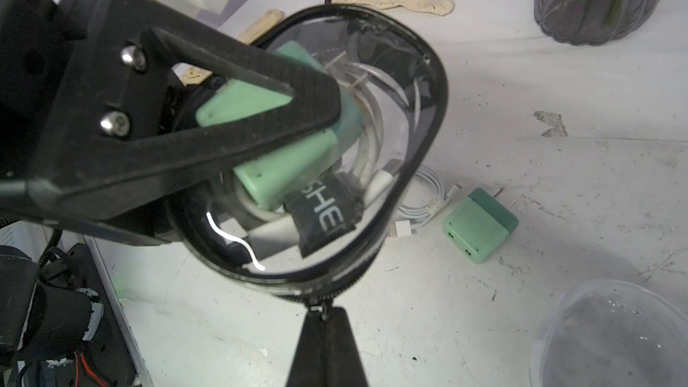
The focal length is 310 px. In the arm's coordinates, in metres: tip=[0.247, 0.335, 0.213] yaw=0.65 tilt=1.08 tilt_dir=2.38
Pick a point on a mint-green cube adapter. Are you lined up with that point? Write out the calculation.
Mint-green cube adapter: pixel (481, 223)
Spot straight below the gripper: (391, 355)
Offset right in the image ≈ 0.086 m
Offset up in the image ≈ 0.085 m
Image right, in the arm's axes = (cos(yaw), sin(yaw)) = (cos(0.65), sin(0.65)) = (0.796, 0.605)
Image up, in the arm's axes = (-sin(yaw), cos(yaw)) = (-0.605, 0.796)
Move = offset right · image right + offset up · image up = 0.086 · (0.796, 0.605) + 0.085 · (-0.605, 0.796) = (0.017, 0.120) m
Goal = tip + move = (0.247, 0.335) + (0.017, 0.120) = (0.264, 0.455) m
Length of the move = √(0.017² + 0.120²) = 0.121 m
Lined up (within 0.02 m)? 0.121 ≥ 0.02, so no
